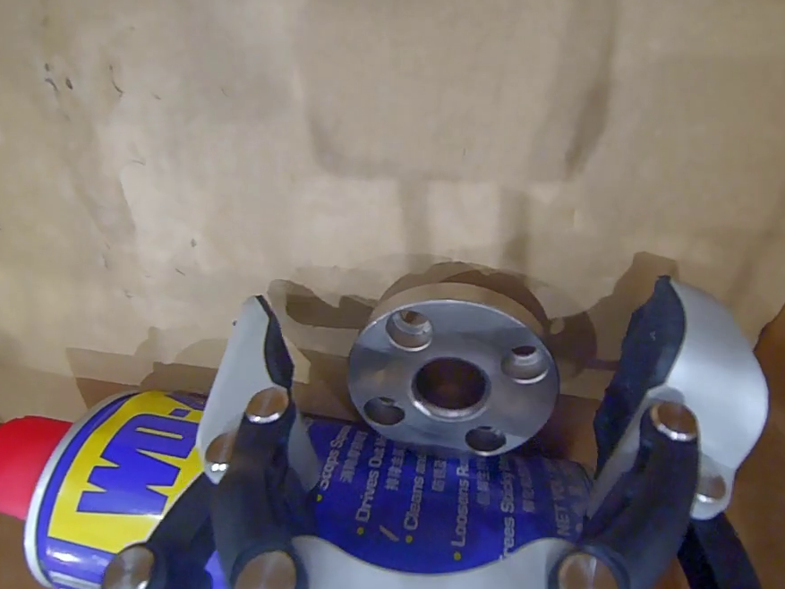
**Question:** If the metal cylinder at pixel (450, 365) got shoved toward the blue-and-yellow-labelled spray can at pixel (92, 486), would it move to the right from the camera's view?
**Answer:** no

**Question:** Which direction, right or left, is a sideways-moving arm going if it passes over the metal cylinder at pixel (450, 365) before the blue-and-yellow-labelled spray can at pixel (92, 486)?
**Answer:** left

